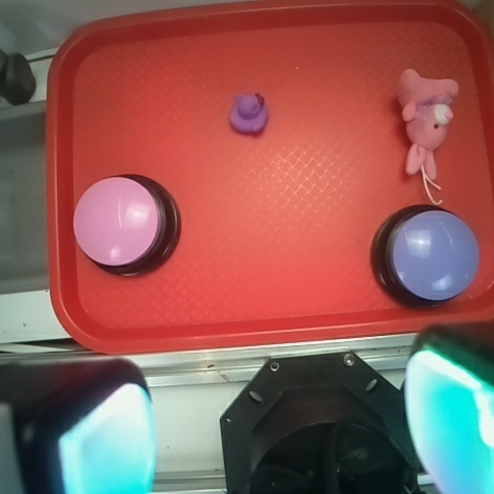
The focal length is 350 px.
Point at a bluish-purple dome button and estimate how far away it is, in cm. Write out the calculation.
Location: (434, 248)
Opposite edges: (372, 255), (478, 255)
Size in the image = 478 − 372 = 106 px
Physical size ≈ 8.5 cm
Distance from the camera = focal length × physical size ÷ size in the image = 350 × 8.5 ÷ 106 = 28.1 cm
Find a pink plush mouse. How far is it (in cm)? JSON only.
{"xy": [426, 113], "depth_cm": 28.2}
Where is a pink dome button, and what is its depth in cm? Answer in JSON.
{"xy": [118, 219], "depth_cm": 27.0}
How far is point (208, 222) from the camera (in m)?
0.301
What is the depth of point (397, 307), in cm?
29.9
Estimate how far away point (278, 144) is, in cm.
30.7
